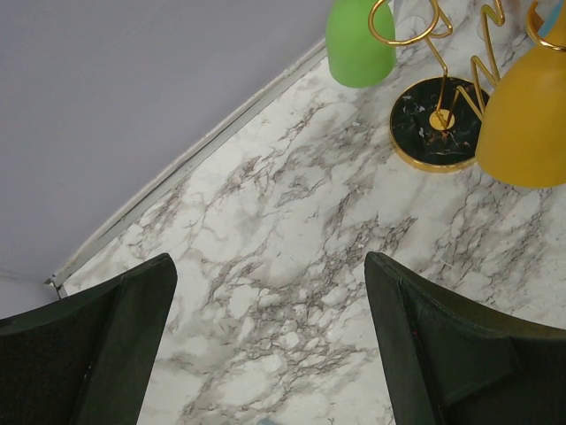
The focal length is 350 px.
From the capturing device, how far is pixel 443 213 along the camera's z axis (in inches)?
19.76

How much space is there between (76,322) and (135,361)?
0.04m

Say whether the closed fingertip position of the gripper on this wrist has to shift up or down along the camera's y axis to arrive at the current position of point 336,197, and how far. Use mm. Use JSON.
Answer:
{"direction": "up", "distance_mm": 49}

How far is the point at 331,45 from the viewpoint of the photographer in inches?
15.50

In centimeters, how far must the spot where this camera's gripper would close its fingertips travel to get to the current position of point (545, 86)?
24.3

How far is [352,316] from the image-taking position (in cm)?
49.5

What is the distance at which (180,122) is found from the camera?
60.0 cm

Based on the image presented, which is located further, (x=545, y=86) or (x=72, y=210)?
(x=72, y=210)

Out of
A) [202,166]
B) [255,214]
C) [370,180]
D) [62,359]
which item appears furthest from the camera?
[202,166]

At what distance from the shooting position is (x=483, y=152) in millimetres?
313

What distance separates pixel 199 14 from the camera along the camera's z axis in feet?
1.57

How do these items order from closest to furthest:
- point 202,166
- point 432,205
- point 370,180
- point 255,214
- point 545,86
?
point 545,86 → point 432,205 → point 370,180 → point 255,214 → point 202,166

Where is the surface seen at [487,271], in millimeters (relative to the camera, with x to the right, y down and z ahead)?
(273, 73, 466)

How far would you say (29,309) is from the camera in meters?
0.60

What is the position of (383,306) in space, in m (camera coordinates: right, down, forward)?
(0.035, 0.032, 0.124)

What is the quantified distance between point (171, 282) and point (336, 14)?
34.2 cm

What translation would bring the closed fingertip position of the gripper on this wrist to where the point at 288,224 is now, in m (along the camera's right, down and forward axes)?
(0.011, -0.007, 0.411)

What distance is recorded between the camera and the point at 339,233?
53.4 cm

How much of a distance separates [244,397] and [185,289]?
0.19 m

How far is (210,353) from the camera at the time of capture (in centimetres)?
53.4

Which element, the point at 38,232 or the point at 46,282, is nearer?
the point at 38,232

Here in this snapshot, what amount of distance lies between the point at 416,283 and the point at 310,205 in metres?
0.46

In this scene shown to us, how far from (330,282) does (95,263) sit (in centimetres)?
43.6

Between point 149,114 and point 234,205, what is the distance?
0.20 metres

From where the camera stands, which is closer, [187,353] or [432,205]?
[432,205]

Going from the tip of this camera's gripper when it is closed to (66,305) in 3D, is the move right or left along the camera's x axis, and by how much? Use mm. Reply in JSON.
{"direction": "left", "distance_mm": 49}

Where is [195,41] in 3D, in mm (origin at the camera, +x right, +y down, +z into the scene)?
(-133, -258, 505)
